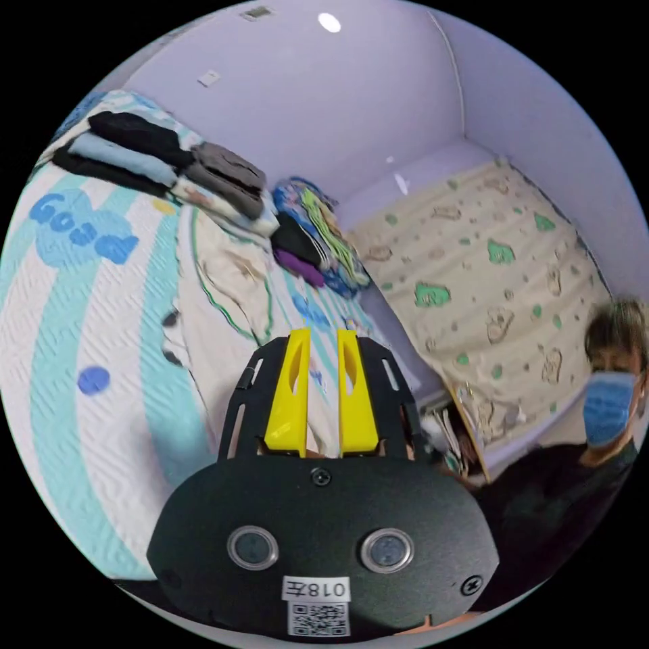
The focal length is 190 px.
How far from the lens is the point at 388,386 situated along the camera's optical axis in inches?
3.27

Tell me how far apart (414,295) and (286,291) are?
0.952m

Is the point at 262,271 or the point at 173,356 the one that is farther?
the point at 262,271

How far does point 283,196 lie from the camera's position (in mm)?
1114

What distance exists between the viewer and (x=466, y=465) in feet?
2.524

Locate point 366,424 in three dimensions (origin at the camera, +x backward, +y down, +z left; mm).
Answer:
(-68, 36, -16)

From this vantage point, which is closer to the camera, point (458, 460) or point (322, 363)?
point (322, 363)

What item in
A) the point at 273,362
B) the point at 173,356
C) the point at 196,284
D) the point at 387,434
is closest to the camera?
the point at 387,434

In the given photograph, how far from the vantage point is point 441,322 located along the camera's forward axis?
111.5cm

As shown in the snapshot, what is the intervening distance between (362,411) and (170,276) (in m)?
0.326

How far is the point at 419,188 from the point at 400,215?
14.52 inches

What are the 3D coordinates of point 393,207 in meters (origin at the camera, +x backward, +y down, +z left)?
(-1.338, -1.031, -0.556)

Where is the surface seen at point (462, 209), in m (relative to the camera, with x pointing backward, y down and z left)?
(-1.064, -0.939, -1.054)

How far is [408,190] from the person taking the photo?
52.83 inches

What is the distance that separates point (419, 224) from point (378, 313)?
2.539 feet

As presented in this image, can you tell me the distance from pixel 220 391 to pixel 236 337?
0.112m

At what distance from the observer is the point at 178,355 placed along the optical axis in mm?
194

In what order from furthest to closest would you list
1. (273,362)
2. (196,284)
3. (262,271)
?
(262,271) > (196,284) > (273,362)

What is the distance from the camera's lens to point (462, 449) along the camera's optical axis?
0.801 meters

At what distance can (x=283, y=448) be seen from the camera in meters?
0.060

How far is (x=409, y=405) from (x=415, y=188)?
1964 mm

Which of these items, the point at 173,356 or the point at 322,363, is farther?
the point at 322,363

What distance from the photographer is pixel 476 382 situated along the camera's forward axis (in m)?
0.992
